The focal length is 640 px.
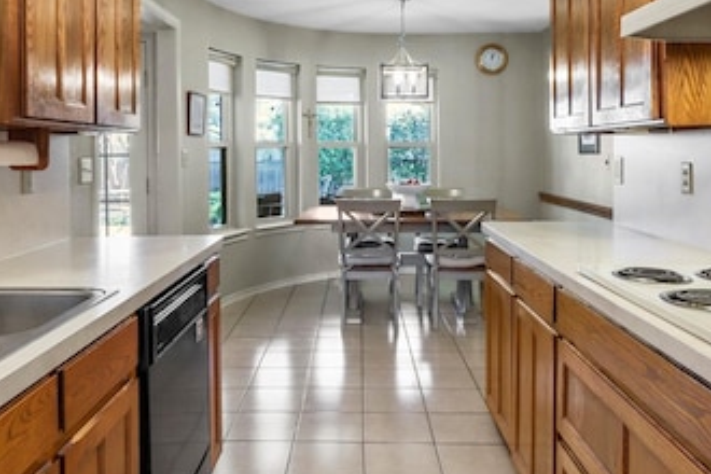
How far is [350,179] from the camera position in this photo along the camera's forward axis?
6517 millimetres

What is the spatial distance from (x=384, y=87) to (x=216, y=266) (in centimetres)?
320

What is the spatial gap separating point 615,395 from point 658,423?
0.67ft

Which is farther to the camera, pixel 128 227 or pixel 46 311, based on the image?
pixel 128 227

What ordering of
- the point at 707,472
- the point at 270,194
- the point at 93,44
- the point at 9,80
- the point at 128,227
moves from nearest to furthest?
the point at 707,472
the point at 9,80
the point at 93,44
the point at 128,227
the point at 270,194

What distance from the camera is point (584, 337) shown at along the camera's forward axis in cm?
180

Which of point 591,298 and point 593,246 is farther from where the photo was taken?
point 593,246

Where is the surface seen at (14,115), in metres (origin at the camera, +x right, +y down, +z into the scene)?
(-0.91, -0.32, 1.65)

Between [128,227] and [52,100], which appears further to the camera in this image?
[128,227]

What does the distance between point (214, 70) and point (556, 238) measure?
3494mm

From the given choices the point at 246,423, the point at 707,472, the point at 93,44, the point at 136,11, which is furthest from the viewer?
the point at 246,423

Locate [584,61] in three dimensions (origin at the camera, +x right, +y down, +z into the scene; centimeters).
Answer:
(95, -74, 263)

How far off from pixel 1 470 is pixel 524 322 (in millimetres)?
1782

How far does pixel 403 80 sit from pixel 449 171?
5.27ft

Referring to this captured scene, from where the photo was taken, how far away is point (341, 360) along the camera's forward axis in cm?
399

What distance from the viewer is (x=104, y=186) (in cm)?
389

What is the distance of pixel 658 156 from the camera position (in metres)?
2.64

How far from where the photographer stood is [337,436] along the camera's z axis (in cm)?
298

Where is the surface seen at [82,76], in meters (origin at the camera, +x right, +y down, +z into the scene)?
(-0.90, -0.53, 2.03)

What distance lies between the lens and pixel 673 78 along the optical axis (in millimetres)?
1977

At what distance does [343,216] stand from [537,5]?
2.43 m

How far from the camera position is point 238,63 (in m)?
5.38

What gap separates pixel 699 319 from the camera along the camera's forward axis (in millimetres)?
1341
